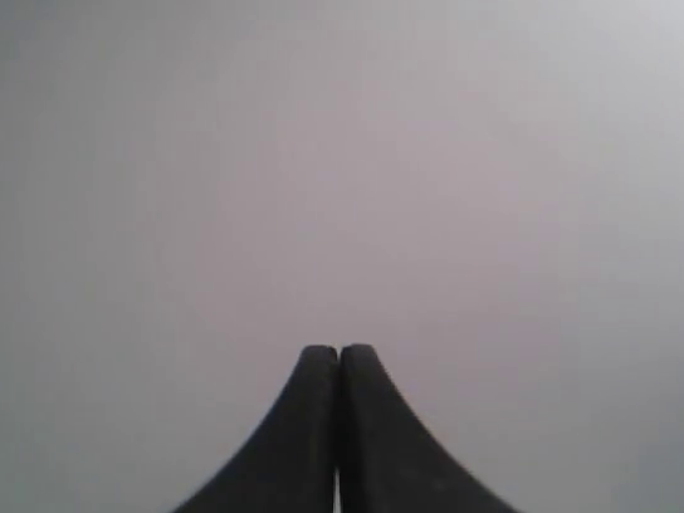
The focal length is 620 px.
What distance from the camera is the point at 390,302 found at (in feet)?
1.452

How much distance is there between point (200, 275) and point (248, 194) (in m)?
0.068

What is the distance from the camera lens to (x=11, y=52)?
459 mm

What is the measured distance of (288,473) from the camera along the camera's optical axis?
0.076 m

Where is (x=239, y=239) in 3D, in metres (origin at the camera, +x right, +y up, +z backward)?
(-0.074, 0.012, -0.449)

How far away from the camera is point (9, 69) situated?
45.9cm

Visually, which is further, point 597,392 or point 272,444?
point 597,392

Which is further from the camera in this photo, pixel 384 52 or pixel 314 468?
pixel 384 52

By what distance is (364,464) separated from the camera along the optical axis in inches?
3.10

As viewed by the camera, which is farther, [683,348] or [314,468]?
[683,348]

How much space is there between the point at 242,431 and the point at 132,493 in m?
0.089

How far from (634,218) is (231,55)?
309mm

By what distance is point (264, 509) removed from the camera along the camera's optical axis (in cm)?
6.8

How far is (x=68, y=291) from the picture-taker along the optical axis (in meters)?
0.453

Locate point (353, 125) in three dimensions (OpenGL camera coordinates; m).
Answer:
(0.009, 0.096, -0.446)

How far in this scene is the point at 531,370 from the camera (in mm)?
436

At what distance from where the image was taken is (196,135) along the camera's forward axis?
1.486ft

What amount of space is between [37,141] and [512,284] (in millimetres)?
362

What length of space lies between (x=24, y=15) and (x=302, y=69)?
8.48 inches

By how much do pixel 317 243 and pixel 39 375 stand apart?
0.727 feet

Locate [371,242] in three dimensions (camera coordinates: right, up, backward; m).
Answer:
(0.021, 0.010, -0.444)
